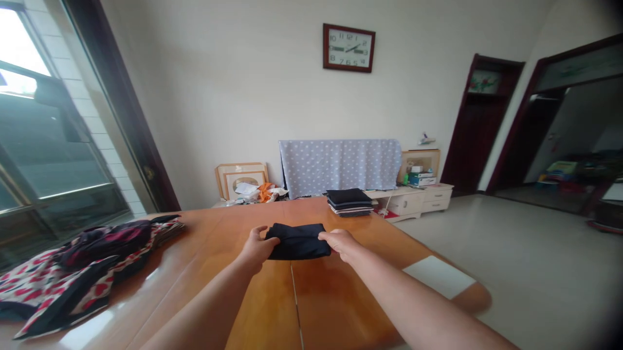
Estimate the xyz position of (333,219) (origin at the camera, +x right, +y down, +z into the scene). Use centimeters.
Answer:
(9.3, 24.8, 72.0)

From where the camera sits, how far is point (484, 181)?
2776mm

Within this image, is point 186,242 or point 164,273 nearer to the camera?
point 164,273

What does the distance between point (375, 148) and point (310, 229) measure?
1.521 metres

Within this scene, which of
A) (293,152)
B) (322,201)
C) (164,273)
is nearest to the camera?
(164,273)

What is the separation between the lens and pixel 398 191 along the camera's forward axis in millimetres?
1814

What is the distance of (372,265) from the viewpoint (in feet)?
0.944

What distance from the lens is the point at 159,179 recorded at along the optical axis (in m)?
1.313

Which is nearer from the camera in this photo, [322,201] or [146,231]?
[146,231]

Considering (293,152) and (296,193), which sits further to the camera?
(296,193)

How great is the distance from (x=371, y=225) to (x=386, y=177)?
138.4 centimetres

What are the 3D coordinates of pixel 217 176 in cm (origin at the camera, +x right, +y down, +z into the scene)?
(-99.3, -3.5, 160.9)

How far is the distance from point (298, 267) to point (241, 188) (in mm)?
1350

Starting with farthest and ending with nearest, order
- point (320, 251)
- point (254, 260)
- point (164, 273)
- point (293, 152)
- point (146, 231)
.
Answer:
point (293, 152)
point (146, 231)
point (164, 273)
point (320, 251)
point (254, 260)

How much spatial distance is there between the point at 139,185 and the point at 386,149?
91.93 inches

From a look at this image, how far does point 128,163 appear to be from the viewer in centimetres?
120.9

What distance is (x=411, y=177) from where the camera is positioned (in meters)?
2.077

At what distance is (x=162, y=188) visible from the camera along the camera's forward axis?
1.320m

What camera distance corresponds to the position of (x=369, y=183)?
177.2 centimetres

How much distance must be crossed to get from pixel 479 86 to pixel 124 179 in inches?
163.84

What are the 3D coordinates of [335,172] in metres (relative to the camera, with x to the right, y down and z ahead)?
(0.231, -0.098, 1.587)

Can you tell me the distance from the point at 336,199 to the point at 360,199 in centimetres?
11.4

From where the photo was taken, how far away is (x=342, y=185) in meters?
1.694
